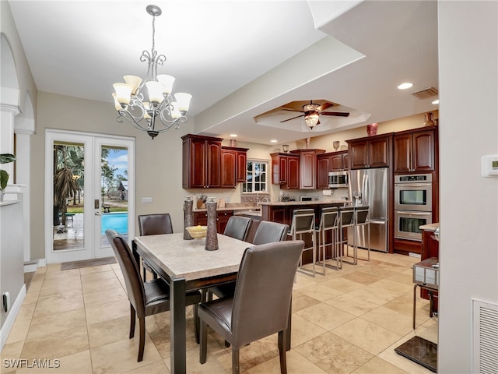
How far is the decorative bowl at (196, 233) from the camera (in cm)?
257.8
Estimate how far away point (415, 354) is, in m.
2.02
